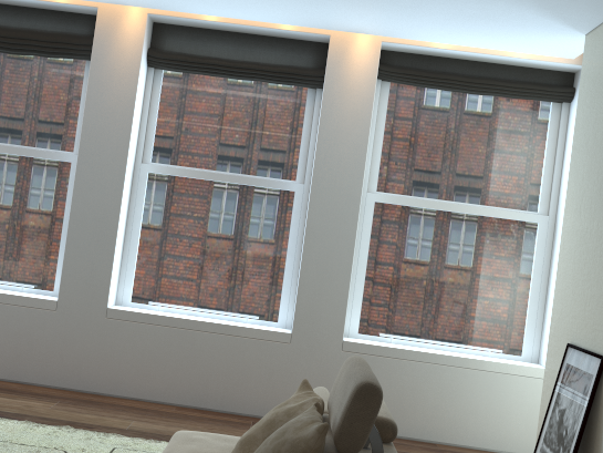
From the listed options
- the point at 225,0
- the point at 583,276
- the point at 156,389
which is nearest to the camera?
the point at 583,276

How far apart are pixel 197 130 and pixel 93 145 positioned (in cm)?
88

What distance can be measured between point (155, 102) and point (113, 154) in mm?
645

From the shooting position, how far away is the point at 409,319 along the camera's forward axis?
26.0 feet

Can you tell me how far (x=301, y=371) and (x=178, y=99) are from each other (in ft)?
7.91

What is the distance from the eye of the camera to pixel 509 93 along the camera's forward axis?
25.8 feet

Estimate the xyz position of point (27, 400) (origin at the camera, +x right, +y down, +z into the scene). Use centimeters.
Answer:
(-196, 124, 695)

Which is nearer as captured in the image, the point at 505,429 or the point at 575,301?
the point at 575,301

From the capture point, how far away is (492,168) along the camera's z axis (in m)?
7.98

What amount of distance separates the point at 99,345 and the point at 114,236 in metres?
0.85

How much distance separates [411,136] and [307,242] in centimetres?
125

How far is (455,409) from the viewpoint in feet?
24.9

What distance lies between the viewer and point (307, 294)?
7584mm

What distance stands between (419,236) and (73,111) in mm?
3002

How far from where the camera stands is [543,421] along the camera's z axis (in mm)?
6083

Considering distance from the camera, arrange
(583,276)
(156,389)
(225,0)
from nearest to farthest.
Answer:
(583,276) < (225,0) < (156,389)

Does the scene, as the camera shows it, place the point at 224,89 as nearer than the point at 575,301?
No

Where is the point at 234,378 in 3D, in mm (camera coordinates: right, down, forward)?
(-522, 1167, 7573)

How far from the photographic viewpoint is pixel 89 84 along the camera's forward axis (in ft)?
24.9

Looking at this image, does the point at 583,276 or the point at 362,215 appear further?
the point at 362,215

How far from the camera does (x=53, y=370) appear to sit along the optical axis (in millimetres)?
7569

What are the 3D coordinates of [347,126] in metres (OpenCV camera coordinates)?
(0.36, -0.77, 7.60)

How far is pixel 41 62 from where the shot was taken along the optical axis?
7972mm
